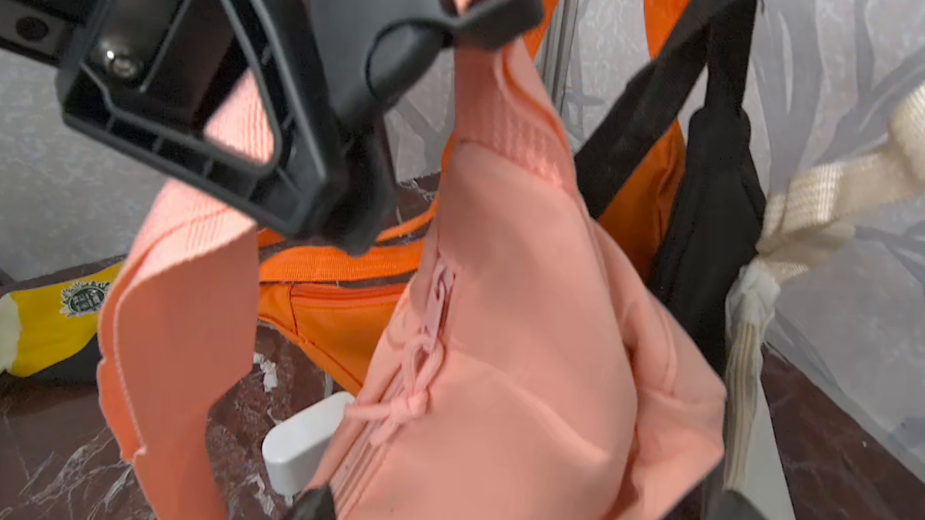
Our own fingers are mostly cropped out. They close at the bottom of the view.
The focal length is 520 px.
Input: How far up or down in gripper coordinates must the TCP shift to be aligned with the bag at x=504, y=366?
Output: 2.6 cm down.
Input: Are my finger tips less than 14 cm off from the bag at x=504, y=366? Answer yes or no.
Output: Yes.
